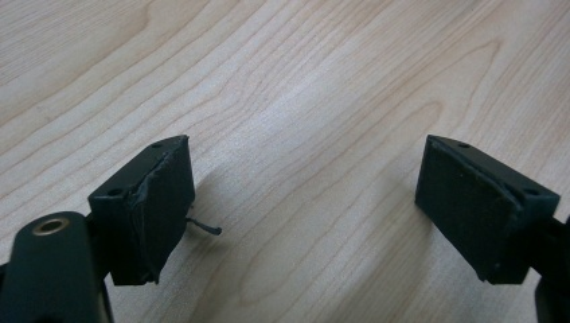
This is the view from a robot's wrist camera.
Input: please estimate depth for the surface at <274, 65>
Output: 12.5 centimetres from the camera.
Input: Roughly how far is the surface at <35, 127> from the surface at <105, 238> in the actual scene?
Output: Estimated: 8.3 centimetres.
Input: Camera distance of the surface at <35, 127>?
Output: I'd say 11.2 centimetres.
